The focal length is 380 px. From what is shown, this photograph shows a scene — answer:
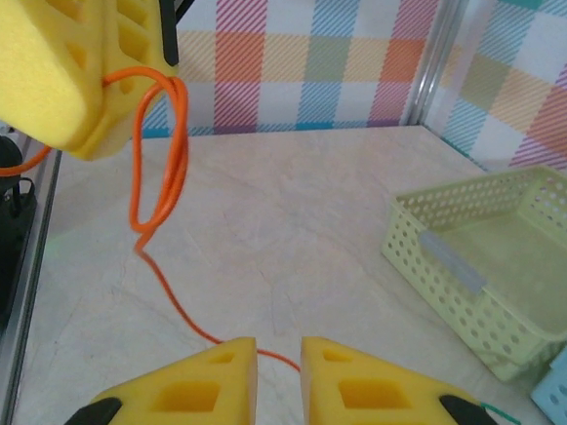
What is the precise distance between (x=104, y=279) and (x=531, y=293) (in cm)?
48.4

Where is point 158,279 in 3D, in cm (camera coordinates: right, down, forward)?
(-13.3, 7.1, 40.4)

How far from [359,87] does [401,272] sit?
48.5cm

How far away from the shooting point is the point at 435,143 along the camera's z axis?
0.770 m

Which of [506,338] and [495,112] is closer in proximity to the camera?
[506,338]

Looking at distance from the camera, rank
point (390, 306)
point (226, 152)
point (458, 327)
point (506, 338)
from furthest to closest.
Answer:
point (226, 152), point (390, 306), point (458, 327), point (506, 338)

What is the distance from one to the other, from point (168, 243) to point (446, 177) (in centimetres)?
47.6

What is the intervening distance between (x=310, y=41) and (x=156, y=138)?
0.340m

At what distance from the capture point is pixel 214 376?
71 millimetres

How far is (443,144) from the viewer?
77.4 centimetres

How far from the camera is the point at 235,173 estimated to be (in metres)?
0.592

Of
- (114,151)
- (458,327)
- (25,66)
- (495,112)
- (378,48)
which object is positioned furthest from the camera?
(378,48)

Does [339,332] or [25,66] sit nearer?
[25,66]

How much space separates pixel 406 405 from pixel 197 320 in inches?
13.11

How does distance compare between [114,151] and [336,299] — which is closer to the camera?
[114,151]

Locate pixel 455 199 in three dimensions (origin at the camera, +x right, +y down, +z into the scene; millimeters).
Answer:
(222, -17, 500)

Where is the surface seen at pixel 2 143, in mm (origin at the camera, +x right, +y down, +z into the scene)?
(-257, -63, 341)

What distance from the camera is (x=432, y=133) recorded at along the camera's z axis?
85.8 cm

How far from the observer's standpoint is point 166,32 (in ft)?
0.369

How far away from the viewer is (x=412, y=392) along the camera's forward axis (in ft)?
0.214

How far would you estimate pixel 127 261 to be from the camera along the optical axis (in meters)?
0.420

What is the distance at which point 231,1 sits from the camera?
0.620 metres

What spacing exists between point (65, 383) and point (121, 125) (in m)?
0.302
